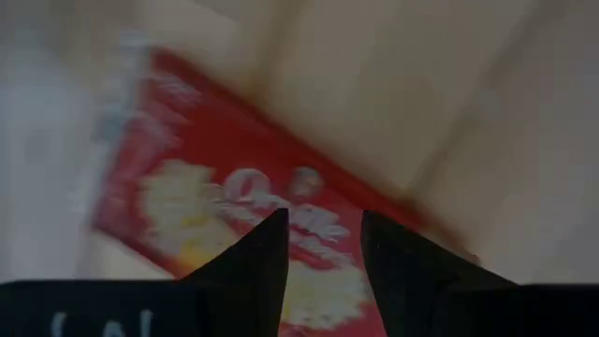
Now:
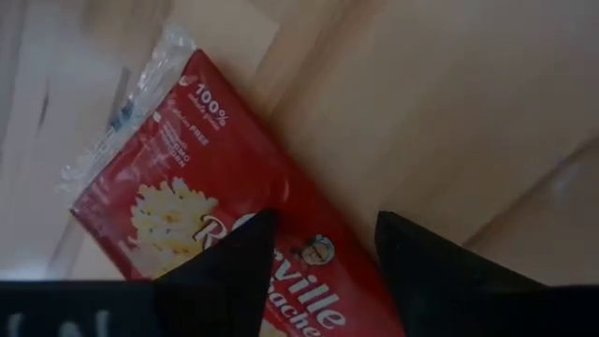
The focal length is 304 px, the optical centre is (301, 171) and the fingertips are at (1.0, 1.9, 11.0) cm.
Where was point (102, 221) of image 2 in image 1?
[121, 222]
